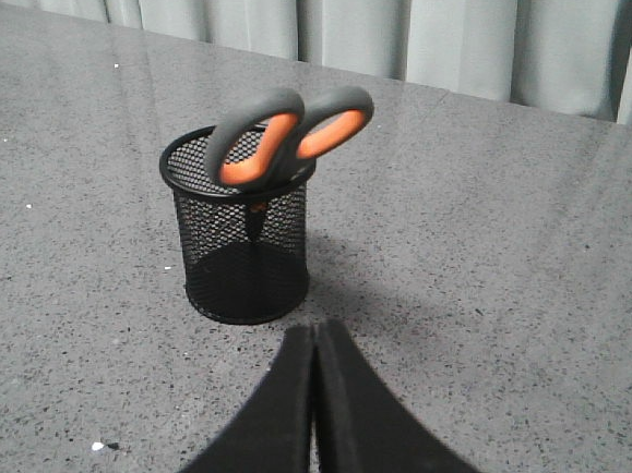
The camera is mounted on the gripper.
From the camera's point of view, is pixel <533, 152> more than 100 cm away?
No.
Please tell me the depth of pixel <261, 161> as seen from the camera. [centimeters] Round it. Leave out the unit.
25
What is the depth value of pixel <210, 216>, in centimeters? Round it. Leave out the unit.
29
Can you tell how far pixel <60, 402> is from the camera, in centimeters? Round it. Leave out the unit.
29
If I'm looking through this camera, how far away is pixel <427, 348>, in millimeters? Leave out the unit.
319
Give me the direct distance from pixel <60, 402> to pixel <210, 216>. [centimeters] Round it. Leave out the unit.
12
